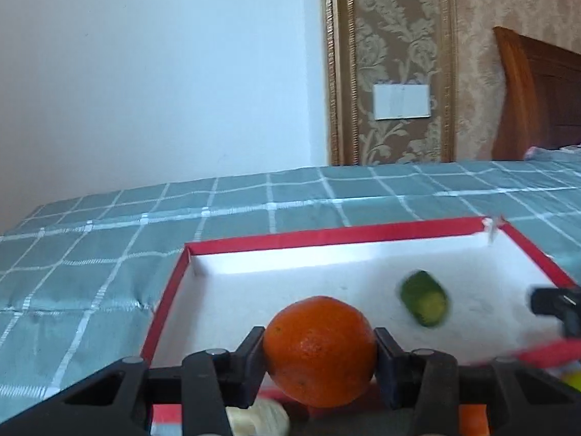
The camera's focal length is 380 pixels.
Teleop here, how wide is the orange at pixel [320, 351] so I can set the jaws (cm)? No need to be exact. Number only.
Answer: 4
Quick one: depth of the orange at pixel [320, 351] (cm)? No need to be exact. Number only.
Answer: 12
